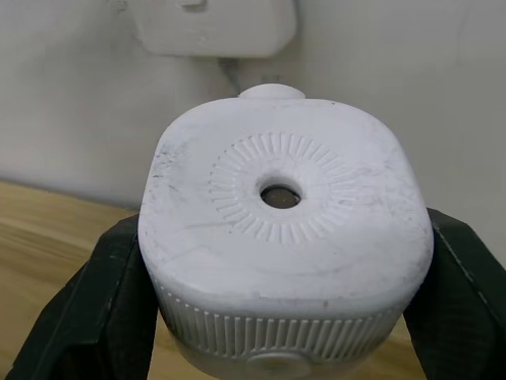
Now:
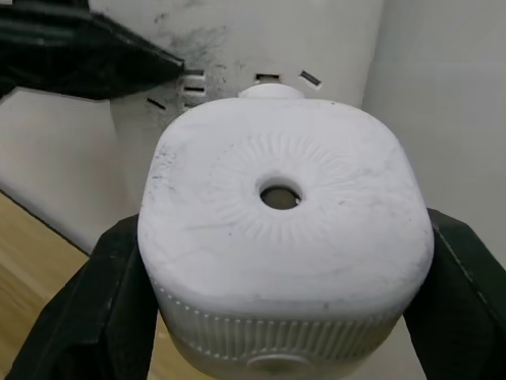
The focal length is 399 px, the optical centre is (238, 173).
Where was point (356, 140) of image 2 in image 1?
moved
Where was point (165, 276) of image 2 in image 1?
on the gripper
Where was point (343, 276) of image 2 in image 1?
moved
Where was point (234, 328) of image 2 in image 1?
on the gripper
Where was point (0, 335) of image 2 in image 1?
hidden
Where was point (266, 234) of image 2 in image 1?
moved
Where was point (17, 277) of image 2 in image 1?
[75, 248]
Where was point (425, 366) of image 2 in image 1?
on the gripper
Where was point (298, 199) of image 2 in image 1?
moved
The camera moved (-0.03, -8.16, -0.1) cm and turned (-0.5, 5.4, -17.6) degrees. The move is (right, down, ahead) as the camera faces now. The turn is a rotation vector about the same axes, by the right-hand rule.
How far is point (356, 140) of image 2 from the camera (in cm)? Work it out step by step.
In image 1: it moved, so can't triangulate
Depth ≈ 8.4 cm
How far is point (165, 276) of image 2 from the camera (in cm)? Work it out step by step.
In image 1: it moves with the camera, so can't triangulate
Depth ≈ 6.7 cm
